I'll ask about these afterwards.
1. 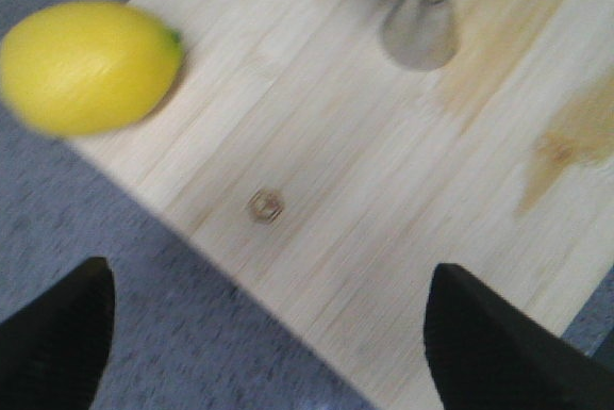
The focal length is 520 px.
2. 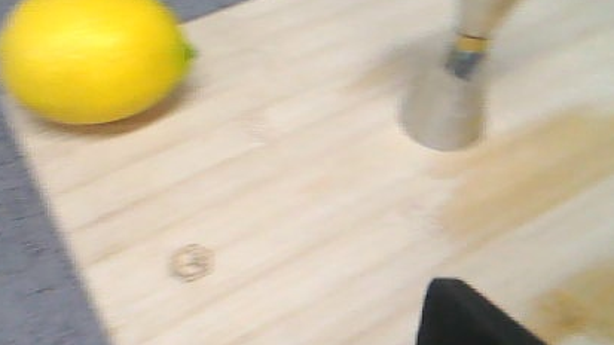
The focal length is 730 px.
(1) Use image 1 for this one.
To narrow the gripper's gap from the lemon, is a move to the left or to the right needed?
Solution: left
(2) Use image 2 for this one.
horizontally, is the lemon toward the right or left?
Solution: left
